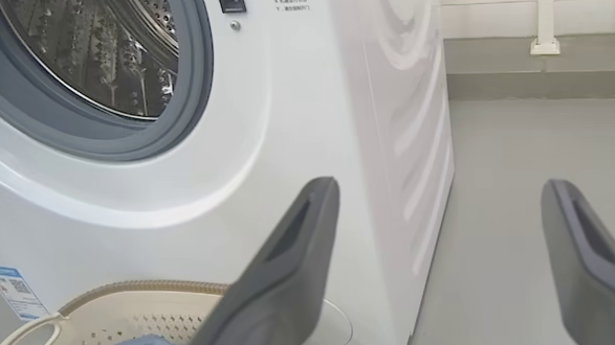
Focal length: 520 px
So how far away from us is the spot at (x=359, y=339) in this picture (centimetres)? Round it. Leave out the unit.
64
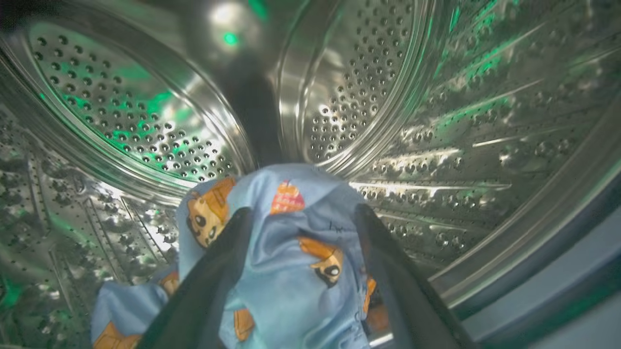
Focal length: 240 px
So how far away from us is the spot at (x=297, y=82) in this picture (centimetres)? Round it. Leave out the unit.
30
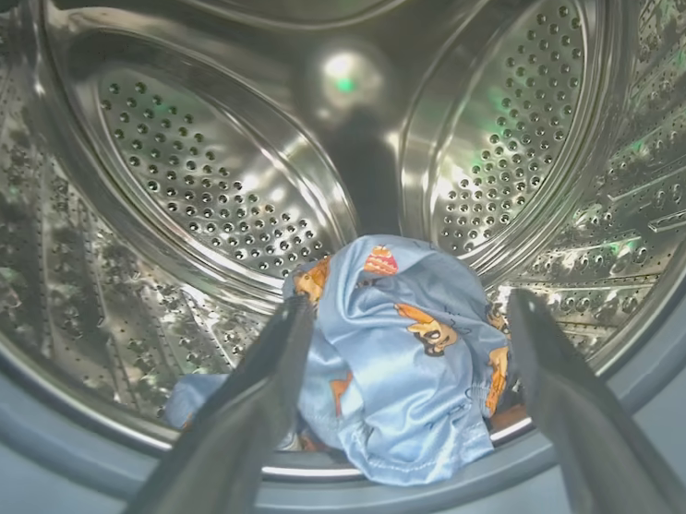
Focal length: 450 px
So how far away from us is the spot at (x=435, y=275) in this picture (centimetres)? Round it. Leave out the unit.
26
